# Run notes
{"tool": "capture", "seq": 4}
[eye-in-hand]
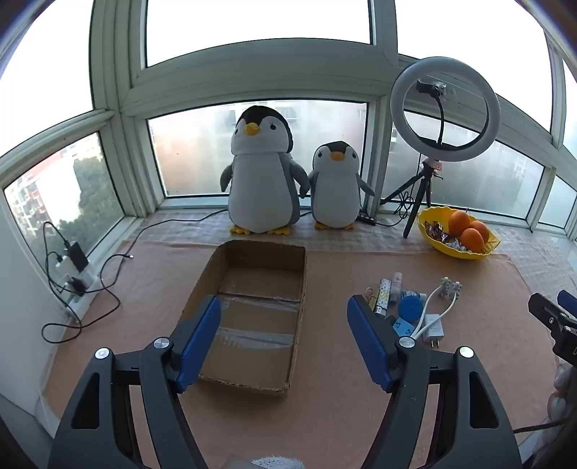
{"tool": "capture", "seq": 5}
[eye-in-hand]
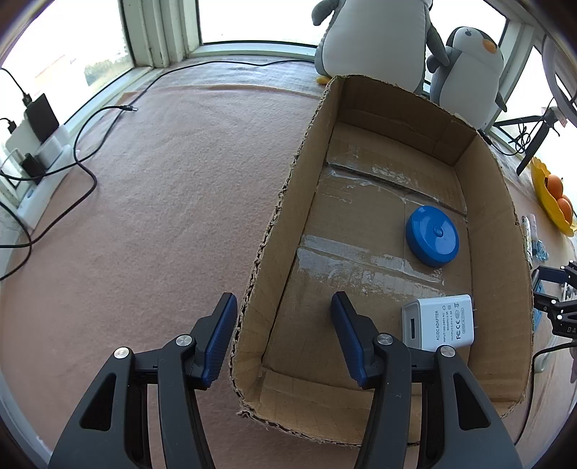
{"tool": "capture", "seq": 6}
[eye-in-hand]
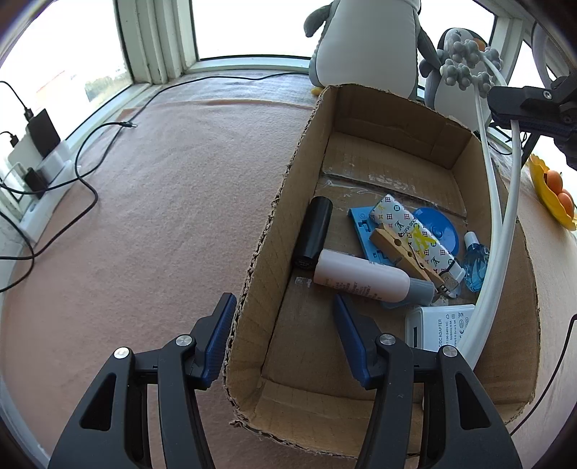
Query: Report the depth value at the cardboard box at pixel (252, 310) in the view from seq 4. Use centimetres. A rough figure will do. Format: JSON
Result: {"result_cm": 37}
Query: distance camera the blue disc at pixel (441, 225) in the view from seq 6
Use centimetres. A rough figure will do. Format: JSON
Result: {"result_cm": 14}
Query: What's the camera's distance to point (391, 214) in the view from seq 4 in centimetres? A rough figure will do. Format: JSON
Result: {"result_cm": 60}
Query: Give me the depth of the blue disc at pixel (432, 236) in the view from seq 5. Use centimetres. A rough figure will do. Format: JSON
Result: {"result_cm": 14}
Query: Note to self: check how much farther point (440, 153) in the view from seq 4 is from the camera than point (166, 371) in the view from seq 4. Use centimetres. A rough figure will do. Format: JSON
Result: {"result_cm": 33}
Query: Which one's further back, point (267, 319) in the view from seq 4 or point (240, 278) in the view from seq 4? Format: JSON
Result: {"result": "point (240, 278) in the view from seq 4"}
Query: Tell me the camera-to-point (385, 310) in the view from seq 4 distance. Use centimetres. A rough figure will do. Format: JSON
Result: {"result_cm": 35}
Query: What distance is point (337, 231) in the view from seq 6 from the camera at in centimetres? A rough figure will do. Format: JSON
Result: {"result_cm": 15}
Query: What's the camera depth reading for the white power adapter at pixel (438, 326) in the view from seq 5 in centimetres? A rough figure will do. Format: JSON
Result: {"result_cm": 10}
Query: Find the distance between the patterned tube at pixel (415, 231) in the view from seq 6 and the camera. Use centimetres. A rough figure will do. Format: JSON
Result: {"result_cm": 13}
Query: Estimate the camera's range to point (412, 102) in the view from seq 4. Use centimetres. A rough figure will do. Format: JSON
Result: {"result_cm": 38}
